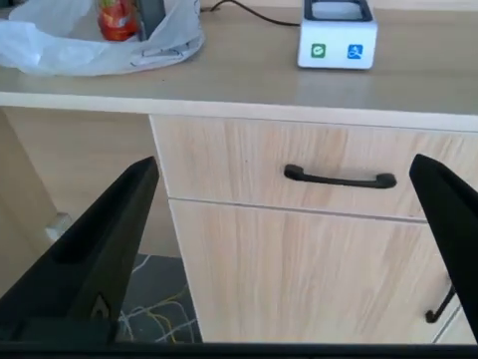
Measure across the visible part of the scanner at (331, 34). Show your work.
Physical size: about 9.1 cm
Endpoints: (300, 34), (376, 34)
Size in the image = 376 - 300 = 76 px
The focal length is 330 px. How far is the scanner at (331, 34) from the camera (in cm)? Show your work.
Depth = focal length * physical size / size in the image = 330 * 9.1 / 76 = 39.5 cm
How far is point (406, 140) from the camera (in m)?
0.349
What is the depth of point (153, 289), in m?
1.208
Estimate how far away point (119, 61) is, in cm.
37.2
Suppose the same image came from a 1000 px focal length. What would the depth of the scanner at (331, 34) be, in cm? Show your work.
Depth = focal length * physical size / size in the image = 1000 * 9.1 / 76 = 119.7 cm
